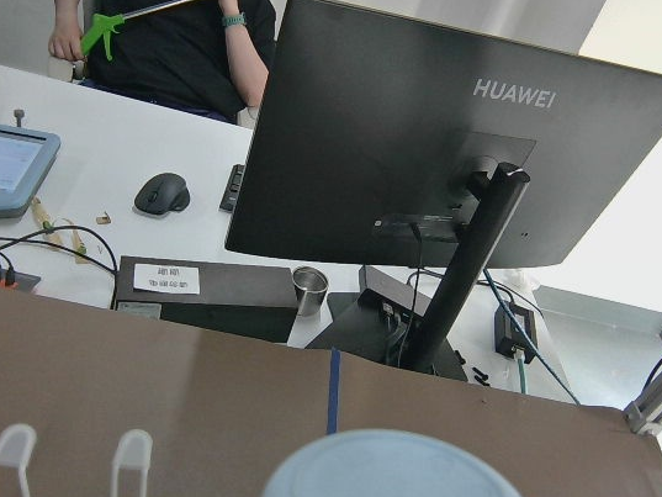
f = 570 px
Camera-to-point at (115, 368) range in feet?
1.8 ft
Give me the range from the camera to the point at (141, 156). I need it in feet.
3.4 ft
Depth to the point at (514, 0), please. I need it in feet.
6.1 ft
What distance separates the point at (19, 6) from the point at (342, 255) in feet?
7.1 ft
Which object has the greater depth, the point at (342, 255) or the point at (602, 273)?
The point at (602, 273)
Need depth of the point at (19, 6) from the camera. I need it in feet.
7.3 ft
